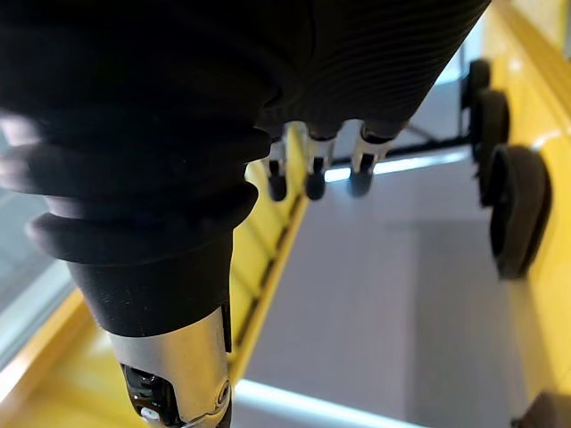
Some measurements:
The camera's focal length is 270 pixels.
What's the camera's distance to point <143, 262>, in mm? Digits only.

53

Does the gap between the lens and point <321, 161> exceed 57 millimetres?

Yes.

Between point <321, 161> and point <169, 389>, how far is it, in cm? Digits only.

11.8

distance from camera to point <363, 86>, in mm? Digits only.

75

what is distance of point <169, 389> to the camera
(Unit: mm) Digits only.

69

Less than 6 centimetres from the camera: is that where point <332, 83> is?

No.

